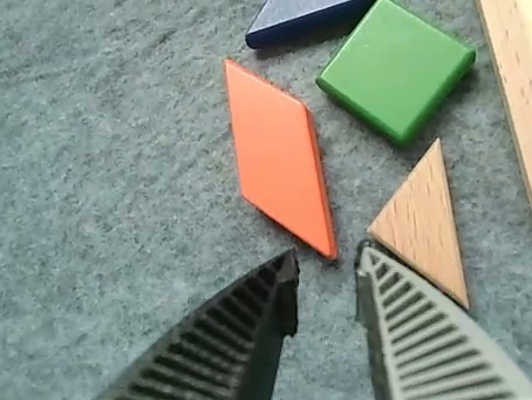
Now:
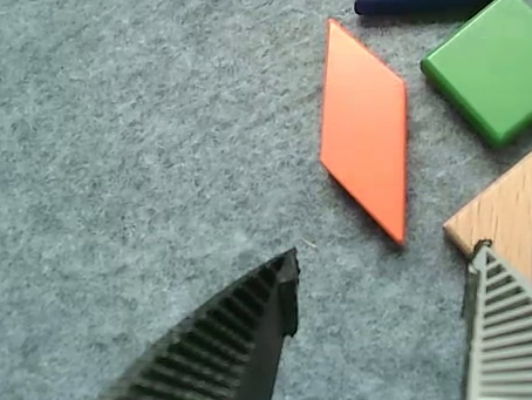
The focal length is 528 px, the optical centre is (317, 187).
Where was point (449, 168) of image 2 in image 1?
[365, 175]
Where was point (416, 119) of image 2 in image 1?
[325, 135]
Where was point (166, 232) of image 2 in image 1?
[117, 294]
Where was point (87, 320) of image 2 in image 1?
[58, 394]
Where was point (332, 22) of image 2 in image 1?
[227, 63]
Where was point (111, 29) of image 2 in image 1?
[32, 113]
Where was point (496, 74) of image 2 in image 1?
[385, 78]
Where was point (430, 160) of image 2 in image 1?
[346, 171]
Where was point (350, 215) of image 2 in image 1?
[283, 240]
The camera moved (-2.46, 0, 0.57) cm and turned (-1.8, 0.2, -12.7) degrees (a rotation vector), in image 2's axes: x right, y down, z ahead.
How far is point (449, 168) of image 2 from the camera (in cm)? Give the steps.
Match in image 1: (365, 175)
Lens distortion: small
Without the rotation = (365, 175) rotated by (1.8, -0.2, 12.7) degrees = (366, 169)
Shift in x = 366 - 449 = -83 px
Pixels from centre = 366 - 317 = 49 px
Depth = (focal length · move right - pixels from centre · move ahead) / shift = (528 · (-2.46) - 49 · 0.57) / (-83) = (-1298.88 - 27.93) / (-83) = -1326.81 / (-83) = 16.0 cm
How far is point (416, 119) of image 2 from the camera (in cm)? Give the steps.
Match in image 1: (325, 135)
Lens distortion: small
Without the rotation = (325, 135) rotated by (1.8, -0.2, 12.7) degrees = (336, 121)
Shift in x = 336 - 416 = -80 px
Pixels from centre = 336 - 317 = 19 px
Depth = (focal length · move right - pixels from centre · move ahead) / shift = (528 · (-2.46) - 19 · 0.57) / (-80) = (-1298.88 - 10.83) / (-80) = -1309.71 / (-80) = 16.4 cm
